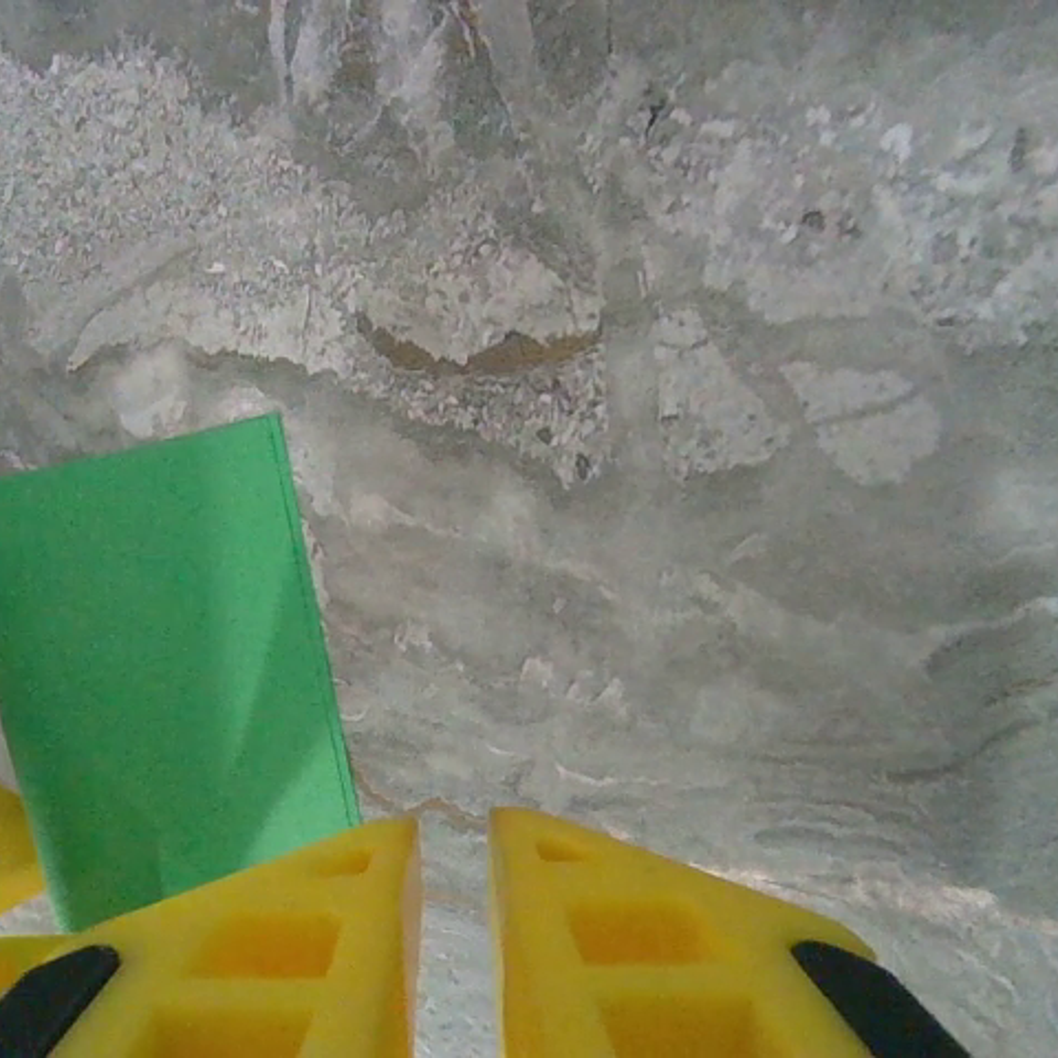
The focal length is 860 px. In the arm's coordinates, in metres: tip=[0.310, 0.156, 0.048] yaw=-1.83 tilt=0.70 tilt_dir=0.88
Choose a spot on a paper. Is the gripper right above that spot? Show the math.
Paper: at (159, 640)
Where the gripper would land: (600, 750)
Error right in the image ≈ -0.091 m
Error up in the image ≈ 0.002 m
Image right, in the arm's axes = (cos(yaw), sin(yaw)) = (cos(-1.83), sin(-1.83)) = (-0.256, -0.967)
Image up, in the arm's axes = (-sin(yaw), cos(yaw)) = (0.967, -0.256)
Move = error right * image right + error up * image up = -0.091 * (-0.256, -0.967) + 0.002 * (0.967, -0.256) = (0.025, 0.087) m
New position = tip + move = (0.310, 0.156) + (0.025, 0.087) = (0.335, 0.243) m
Length of the move = sqrt(0.025^2 + 0.087^2) = 0.091 m
Lined up (within 0.02 m)? 0.091 >= 0.02, so no
